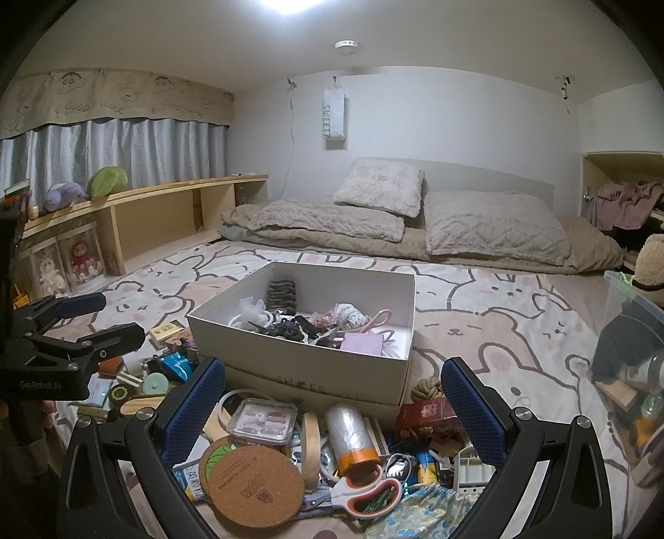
At what distance from the camera does point (450, 377) appear in cm? Leave out the unit.
Answer: 9.9
Distance from camera to point (362, 488): does it exceed 30cm? (Y/N)
Answer: N
Looking at this photo, is point (204, 286) or point (250, 241) farther from where the picture was taken?
Answer: point (250, 241)
ok so point (480, 394) and point (205, 239), which one is further away from the camera in this shot
Answer: point (205, 239)
distance from camera to point (524, 138) in cm? Leave out the unit.
Answer: 93.1
How long would a straight line from point (204, 286) to point (362, 488) be in cm? Leave out the unit.
Answer: 68.4
Between point (450, 377) and point (205, 239), what's the distance in cm? Leave out the unit.
Answer: 123.2
